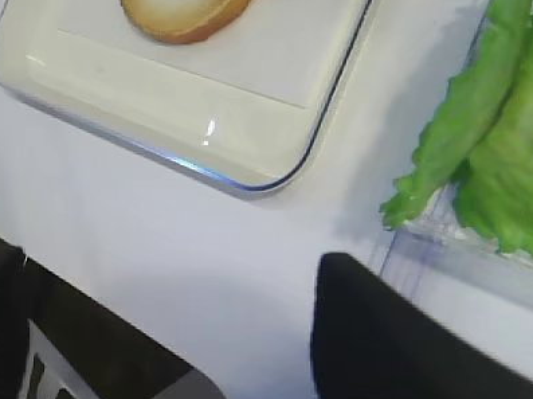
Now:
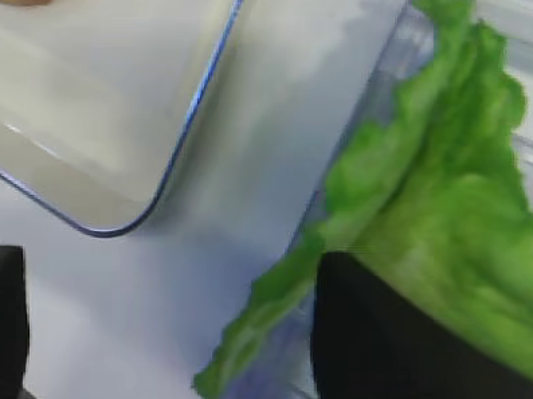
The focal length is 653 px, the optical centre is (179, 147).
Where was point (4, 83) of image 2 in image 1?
[165, 103]
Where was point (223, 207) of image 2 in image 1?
[353, 170]
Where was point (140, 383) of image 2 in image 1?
[284, 328]
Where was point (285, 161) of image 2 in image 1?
[404, 128]
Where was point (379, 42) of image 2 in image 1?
[472, 32]
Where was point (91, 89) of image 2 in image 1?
[240, 97]
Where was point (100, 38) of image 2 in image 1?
[247, 59]
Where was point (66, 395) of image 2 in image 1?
[215, 351]
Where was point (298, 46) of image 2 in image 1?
[409, 44]
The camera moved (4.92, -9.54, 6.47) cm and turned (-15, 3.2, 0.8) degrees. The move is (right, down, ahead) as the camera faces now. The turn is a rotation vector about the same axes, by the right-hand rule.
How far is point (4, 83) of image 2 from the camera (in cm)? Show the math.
Match in image 1: (165, 103)
Lens distortion: small
With the camera's turn undone = (165, 103) rotated by (15, -3.2, -0.8) degrees = (125, -76)
Shift in y = -76 - 83 = -159 px
Pixels from centre = -76 - 147 = -223 px
Depth = (focal length × move down - pixels from centre × move ahead) / shift = (653 × (-9.54) - (-223) × 6.47) / (-159) = (-6229.62 - (-1442.81)) / (-159) = -4786.81 / (-159) = 30.1 cm
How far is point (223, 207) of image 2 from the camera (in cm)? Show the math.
Match in image 1: (353, 170)
Lens distortion: small
With the camera's turn undone = (353, 170) rotated by (15, -3.2, -0.8) degrees = (317, -5)
Shift in y = -5 - 207 = -212 px
Pixels from centre = -5 - 147 = -152 px
Depth = (focal length × move down - pixels from centre × move ahead) / shift = (653 × (-9.54) - (-152) × 6.47) / (-212) = (-6229.62 - (-983.44)) / (-212) = -5246.18 / (-212) = 24.7 cm
